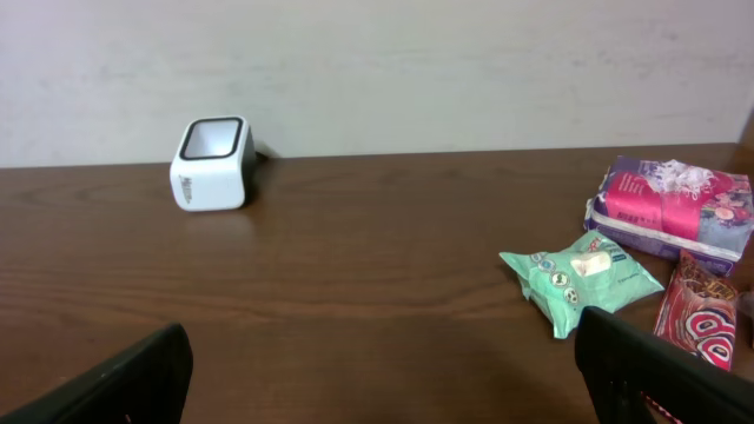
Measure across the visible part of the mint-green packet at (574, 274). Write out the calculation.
Real size: about 9.6 cm
Edge pixels: (526, 298), (623, 251)
Size in pixels = sqrt((623 - 526)^2 + (298 - 251)^2) = 108 px
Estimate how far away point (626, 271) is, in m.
0.317
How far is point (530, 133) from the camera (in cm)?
59.0
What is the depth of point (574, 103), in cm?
56.4
